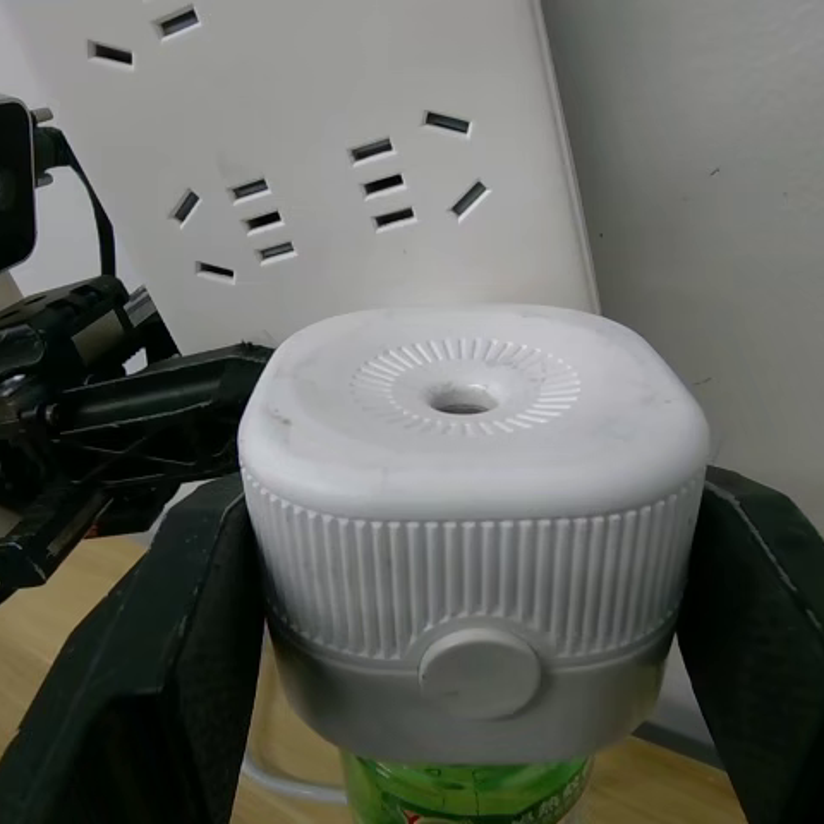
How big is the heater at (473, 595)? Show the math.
True span ~ 6.3 cm
Endpoints: (473, 306), (473, 764)
Span in pixels = 764 - 306 = 458 px
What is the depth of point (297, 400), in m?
0.080
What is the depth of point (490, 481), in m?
0.065
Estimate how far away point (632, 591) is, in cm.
7.1
